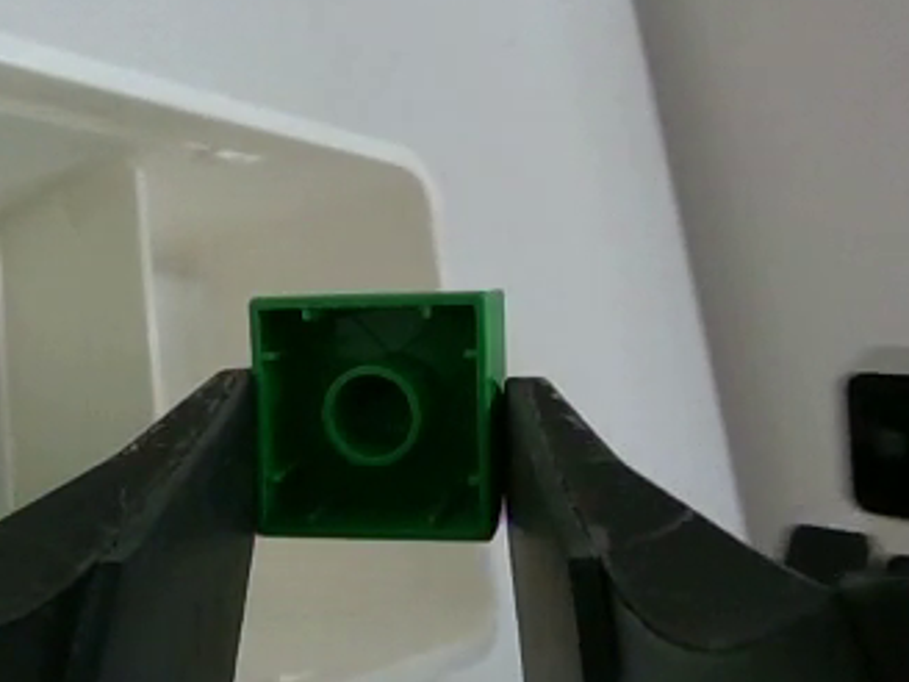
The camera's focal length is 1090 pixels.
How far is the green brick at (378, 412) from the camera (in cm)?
13.8
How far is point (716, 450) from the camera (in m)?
0.69
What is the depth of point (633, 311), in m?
0.64
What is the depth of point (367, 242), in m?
0.32
